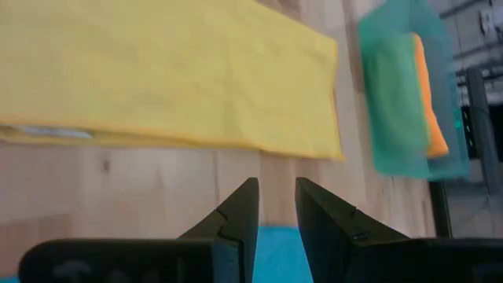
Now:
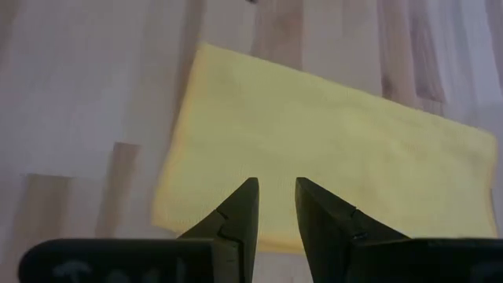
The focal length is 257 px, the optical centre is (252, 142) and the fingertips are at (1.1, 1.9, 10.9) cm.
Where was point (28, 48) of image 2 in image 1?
out of view
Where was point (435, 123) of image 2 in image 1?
[292, 26]
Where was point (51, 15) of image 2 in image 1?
out of view
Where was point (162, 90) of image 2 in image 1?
out of view
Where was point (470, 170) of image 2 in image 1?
[318, 70]
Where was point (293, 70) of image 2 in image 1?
out of view
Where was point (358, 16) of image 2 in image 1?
out of view
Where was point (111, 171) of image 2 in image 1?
out of view
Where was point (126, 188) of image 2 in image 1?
out of view
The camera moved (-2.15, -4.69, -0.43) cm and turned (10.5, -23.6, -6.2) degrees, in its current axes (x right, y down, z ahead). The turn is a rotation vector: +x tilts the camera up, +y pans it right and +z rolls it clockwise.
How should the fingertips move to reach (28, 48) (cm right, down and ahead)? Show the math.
Match in image 1: out of view, so can't triangulate
Estimated depth ≈ 16.8 cm
Right of the camera ≈ -14.9 cm
Down from the camera ≈ -6.2 cm
Offset = (right, down, depth) − fingertips = (-14.9, -6.2, 16.8) − (1.1, 1.9, 10.9) = (-16.0, -8.1, 5.9) cm
Between the fingers? no
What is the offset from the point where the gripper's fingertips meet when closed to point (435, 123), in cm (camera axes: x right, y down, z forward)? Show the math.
Match in image 1: (292, 26)
Lens distortion: small
With the camera's turn undone = (292, 26) rotated by (-10.5, 23.6, 6.2) degrees = (420, 76)
Shift in y = 76 − 123 = -47 px
Pixels from centre = 76 − 142 = -66 px
Depth = (focal length × move down − pixels from centre × move ahead) ÷ shift = (257 × (-4.69) − (-66) × (-0.43)) ÷ (-47) = (-1205.33 − 28.38) ÷ (-47) = -1233.71 ÷ (-47) = 26.2 cm
Right of the camera ≈ 19.0 cm
Down from the camera ≈ -2.0 cm
Offset = (right, down, depth) − fingertips = (19.0, -2.0, 26.2) − (1.1, 1.9, 10.9) = (17.9, -3.9, 15.3) cm
Between the fingers? no
